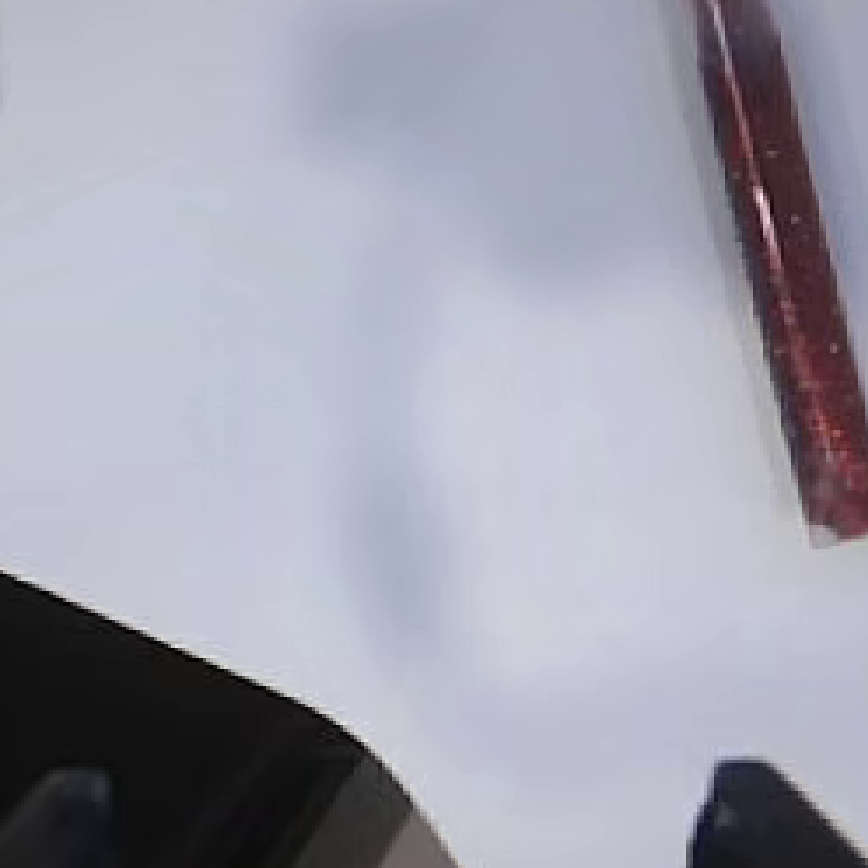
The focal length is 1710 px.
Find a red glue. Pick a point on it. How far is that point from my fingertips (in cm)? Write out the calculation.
Where the fingertips would meet: at (392, 814), depth ≈ 12.1 cm
Red glue: at (768, 155), depth ≈ 28.6 cm
Ahead = object depth − fingertip depth = 28.6 − 12.1 = 16.5 cm
Right of the fingertips ≈ 6.1 cm
Down from the fingertips ≈ -7.5 cm
Total distance = √(ahead² + right² + down²) = √(16.5² + 6.1² + (-7.5)²) = 19.1 cm
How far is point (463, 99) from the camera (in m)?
0.30
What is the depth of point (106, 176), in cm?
31.3
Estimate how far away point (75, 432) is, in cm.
32.0
